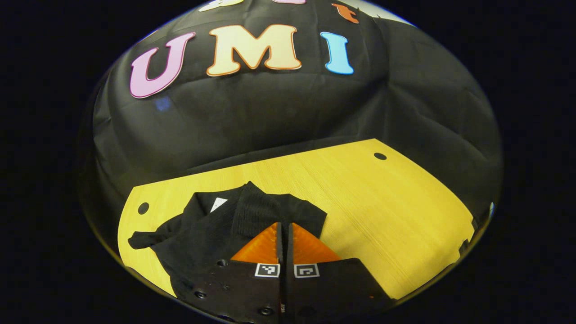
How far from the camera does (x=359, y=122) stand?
0.650 meters

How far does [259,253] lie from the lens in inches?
3.33

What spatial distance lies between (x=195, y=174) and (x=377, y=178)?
1.730 feet

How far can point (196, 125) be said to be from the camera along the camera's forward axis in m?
0.404

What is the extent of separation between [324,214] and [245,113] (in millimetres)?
430

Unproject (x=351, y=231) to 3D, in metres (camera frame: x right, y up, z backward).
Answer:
(0.110, -0.135, -0.203)

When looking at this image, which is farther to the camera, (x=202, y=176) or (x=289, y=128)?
(x=289, y=128)

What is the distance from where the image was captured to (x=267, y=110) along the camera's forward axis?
0.480 metres

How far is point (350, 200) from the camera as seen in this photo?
0.269 m

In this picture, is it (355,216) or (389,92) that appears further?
(389,92)

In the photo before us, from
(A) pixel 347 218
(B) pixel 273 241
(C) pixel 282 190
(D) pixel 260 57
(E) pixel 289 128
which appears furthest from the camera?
(E) pixel 289 128

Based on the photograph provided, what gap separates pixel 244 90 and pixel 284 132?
0.245m

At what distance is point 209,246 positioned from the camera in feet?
0.551

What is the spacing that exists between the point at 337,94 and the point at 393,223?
0.588m

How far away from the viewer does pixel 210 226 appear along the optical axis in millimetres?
203

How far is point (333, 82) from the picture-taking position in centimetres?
50.1

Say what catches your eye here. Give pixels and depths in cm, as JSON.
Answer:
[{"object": "black garment", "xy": [211, 225], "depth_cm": 20.5}, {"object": "wooden table", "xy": [360, 198], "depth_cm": 27.1}, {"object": "counter", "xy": [382, 211], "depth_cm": 22.8}]

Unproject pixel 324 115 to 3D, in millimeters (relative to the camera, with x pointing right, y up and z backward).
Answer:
(159, 237, -571)
